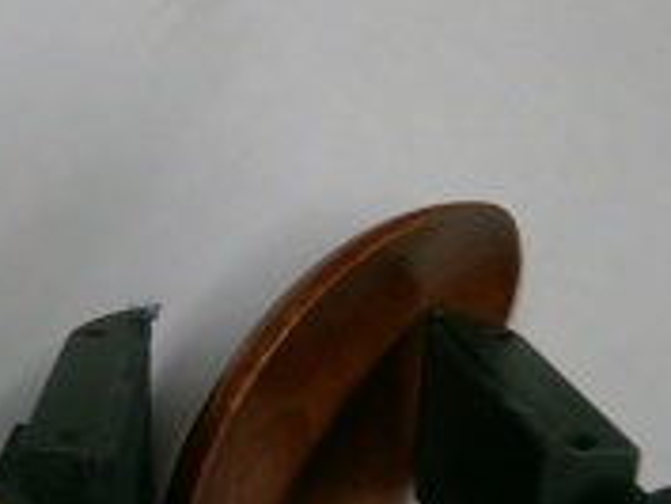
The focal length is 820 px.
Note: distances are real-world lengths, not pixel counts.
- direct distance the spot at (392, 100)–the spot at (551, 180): 0.029 m
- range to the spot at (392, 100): 0.142 m
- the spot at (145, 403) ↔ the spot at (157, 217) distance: 0.042 m
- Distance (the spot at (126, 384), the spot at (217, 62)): 0.074 m
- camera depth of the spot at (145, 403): 0.087 m
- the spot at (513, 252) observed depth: 0.130 m
